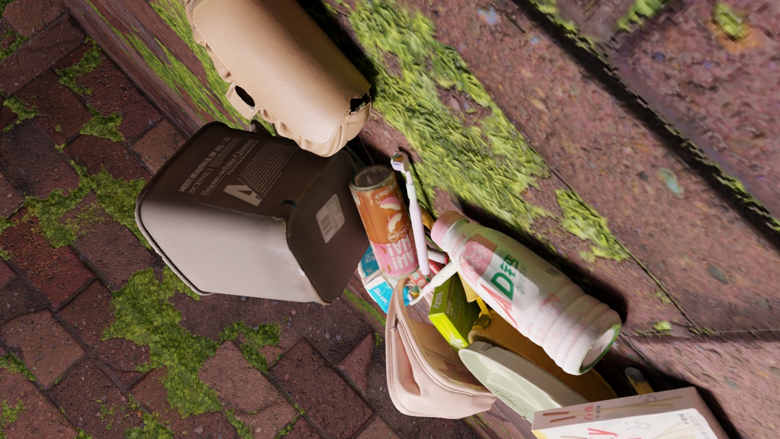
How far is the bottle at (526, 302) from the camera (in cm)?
53.0
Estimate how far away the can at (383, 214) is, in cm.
70.3
